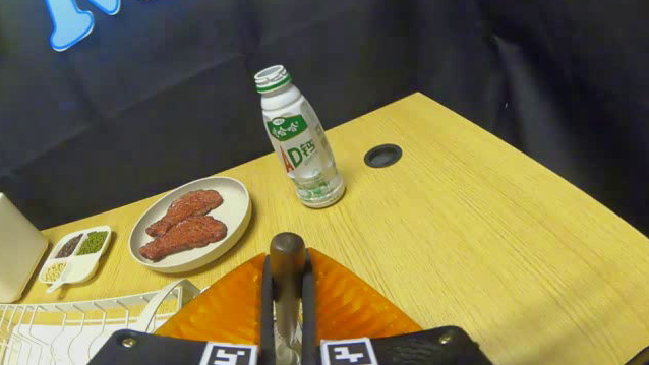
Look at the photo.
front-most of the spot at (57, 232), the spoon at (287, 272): The spoon at (287, 272)
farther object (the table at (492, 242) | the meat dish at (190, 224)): The meat dish
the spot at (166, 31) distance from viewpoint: 47.3 centimetres
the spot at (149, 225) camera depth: 47.1 centimetres
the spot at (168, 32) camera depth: 47.5 centimetres
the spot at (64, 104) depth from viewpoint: 49.2 centimetres
